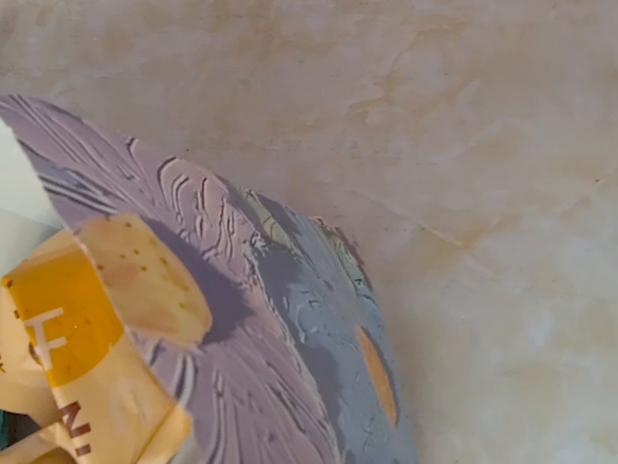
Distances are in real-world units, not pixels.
The vector from pixel [64, 322] to pixel [195, 389] has a length of 91 mm.
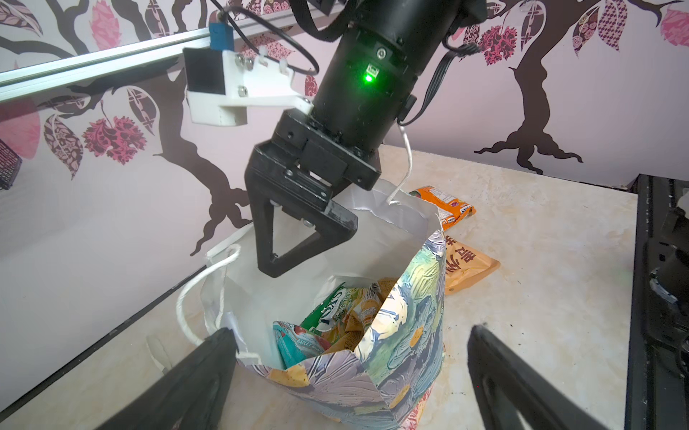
The vector from pixel [312, 164] to pixel [411, 358] has a length of 167 mm.
